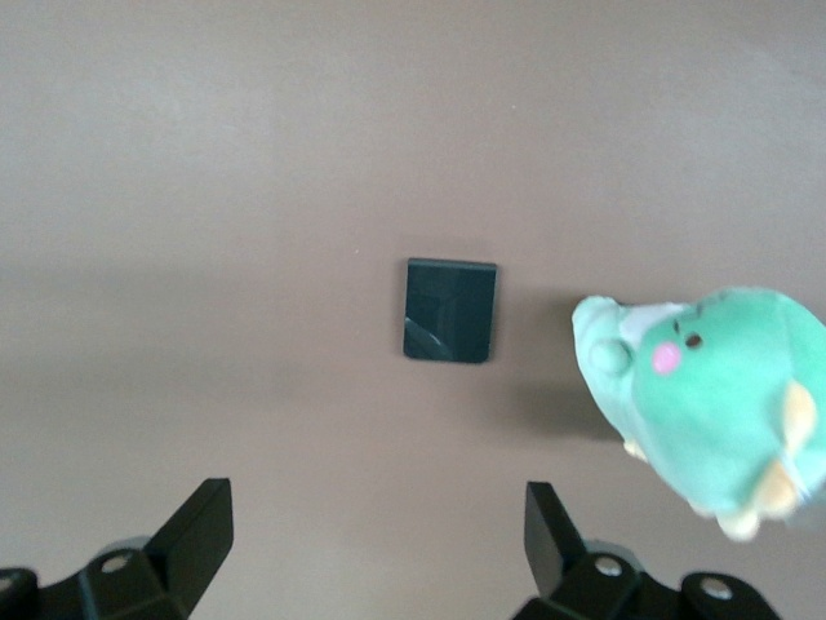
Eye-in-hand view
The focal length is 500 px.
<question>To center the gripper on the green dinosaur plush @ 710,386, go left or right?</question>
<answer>right</answer>
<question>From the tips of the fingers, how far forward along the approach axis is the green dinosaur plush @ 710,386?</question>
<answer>approx. 0.083 m</answer>
